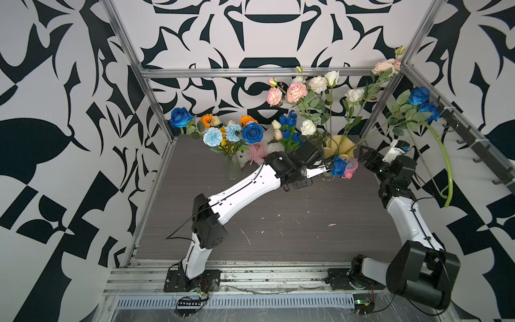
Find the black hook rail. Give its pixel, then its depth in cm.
(490, 153), 56.6 cm
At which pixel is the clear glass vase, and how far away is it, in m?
(232, 174), 1.004 m
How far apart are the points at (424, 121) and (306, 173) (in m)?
0.430
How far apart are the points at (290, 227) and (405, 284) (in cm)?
49.7
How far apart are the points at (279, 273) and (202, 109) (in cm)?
88.2
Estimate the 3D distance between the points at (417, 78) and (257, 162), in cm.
78.2
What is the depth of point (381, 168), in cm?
71.5
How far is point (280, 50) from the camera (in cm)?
89.6
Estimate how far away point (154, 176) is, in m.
1.100
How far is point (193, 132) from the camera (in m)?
0.698
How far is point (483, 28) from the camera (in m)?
0.617
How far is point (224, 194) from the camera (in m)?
0.488
